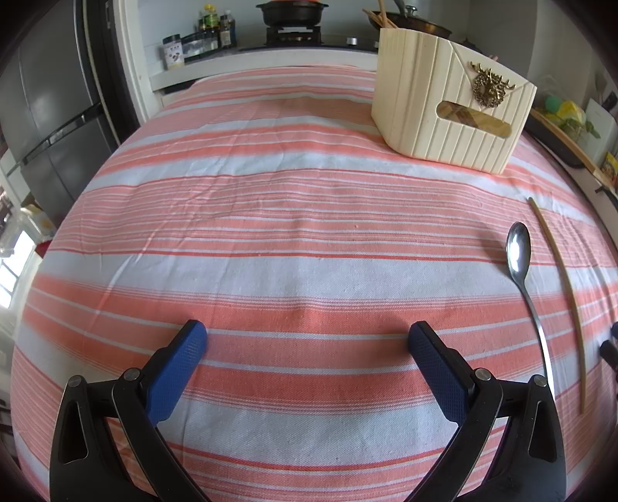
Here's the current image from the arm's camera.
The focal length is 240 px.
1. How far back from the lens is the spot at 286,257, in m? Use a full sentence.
The z-distance from the camera to the spot at 286,257 is 0.134 m.
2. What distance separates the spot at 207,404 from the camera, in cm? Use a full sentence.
The distance from the camera to the spot at 207,404 is 8.7 cm.
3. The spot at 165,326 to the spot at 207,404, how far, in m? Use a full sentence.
The direct distance between the spot at 165,326 and the spot at 207,404 works out to 0.047 m.
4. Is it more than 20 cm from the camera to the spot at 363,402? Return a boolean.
False
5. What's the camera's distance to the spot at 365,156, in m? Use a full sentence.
The camera is separated from the spot at 365,156 by 0.197 m.
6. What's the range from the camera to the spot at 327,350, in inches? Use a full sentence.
Looking through the camera, the spot at 327,350 is about 4.1 in away.
